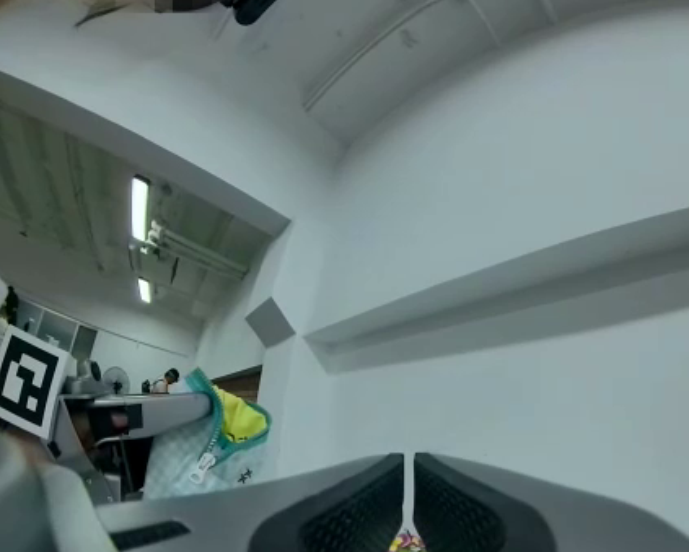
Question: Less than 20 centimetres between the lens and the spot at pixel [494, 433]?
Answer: no

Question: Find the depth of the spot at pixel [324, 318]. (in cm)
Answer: ~102.8 centimetres

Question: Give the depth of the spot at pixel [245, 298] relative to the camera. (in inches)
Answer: ~109.1 inches

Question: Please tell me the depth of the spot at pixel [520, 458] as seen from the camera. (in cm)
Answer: ~36.7 centimetres

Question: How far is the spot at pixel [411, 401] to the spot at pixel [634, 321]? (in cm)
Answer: ~66.9 centimetres

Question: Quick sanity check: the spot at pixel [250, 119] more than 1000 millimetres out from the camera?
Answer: yes

